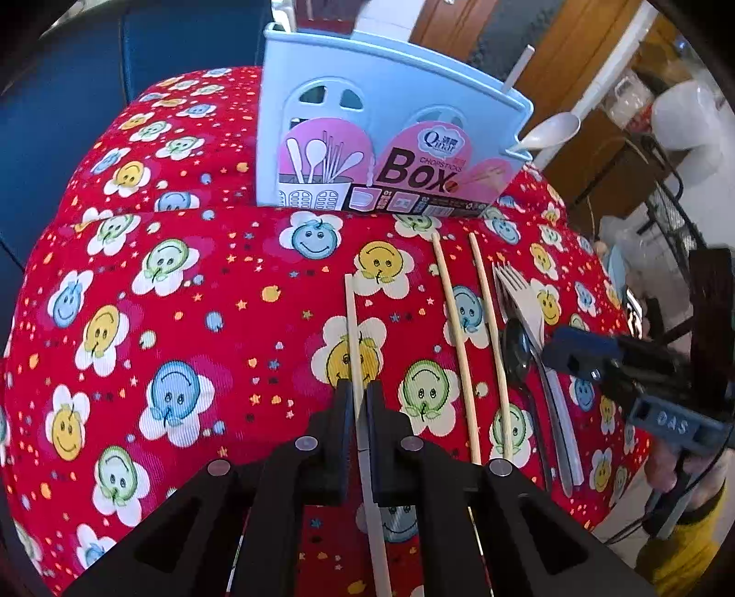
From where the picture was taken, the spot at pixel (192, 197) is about 16.4 centimeters away.
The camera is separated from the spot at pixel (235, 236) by 14.4 centimeters.
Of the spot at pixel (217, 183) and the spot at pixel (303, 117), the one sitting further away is the spot at pixel (217, 183).
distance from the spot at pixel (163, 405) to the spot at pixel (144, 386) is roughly 1.4 centimeters
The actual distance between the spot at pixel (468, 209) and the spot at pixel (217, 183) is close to 19.5 centimeters.
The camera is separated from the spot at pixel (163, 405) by 10.0 centimeters.
